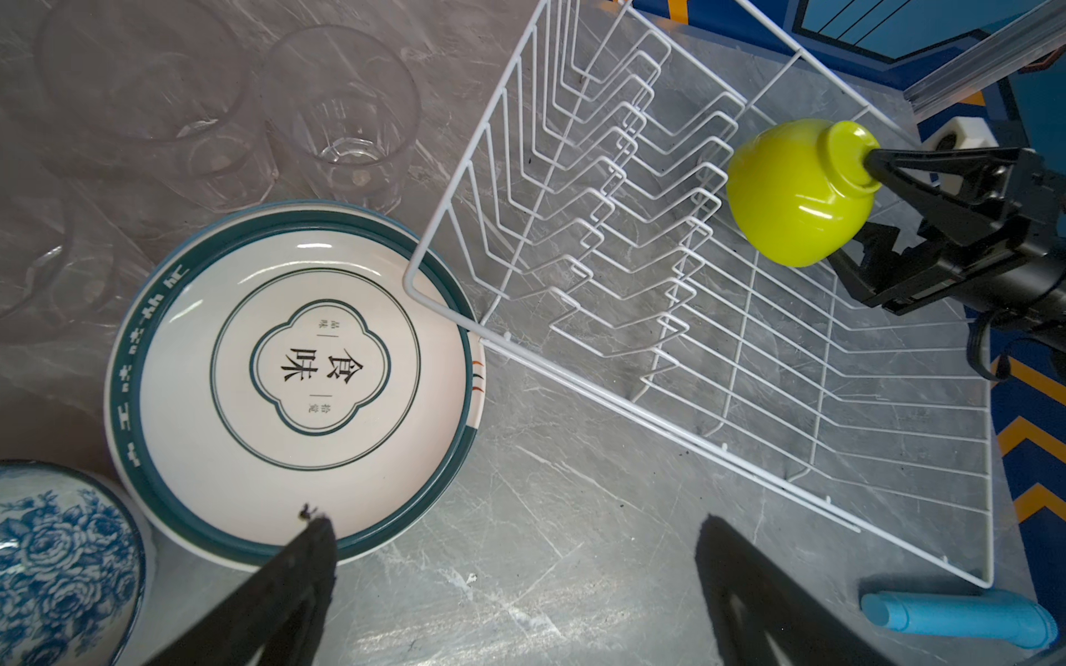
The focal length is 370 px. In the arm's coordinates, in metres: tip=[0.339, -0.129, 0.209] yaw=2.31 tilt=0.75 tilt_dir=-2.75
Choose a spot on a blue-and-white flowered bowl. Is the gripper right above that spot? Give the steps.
Blue-and-white flowered bowl: at (75, 537)
Going straight down, the gripper lands at: (441, 469)
Gap right in the picture: about -0.190 m
Gap up in the picture: about -0.030 m
Picture right, in the arm's axes = (cos(yaw), sin(yaw)) = (cos(2.31), sin(2.31)) = (-0.674, 0.739)
Picture up, in the arm's axes = (-sin(yaw), cos(yaw)) = (-0.739, -0.674)
Move = gap right * picture right + gap up * picture up = -0.190 * (-0.674, 0.739) + (-0.030) * (-0.739, -0.674) = (0.150, -0.120) m
Goal = tip + move = (0.339, -0.129) + (0.150, -0.120) = (0.489, -0.249) m
Distance to move = sqrt(0.150^2 + (-0.120)^2) = 0.192 m
Lined up (within 0.02 m)? 0.192 >= 0.02, so no
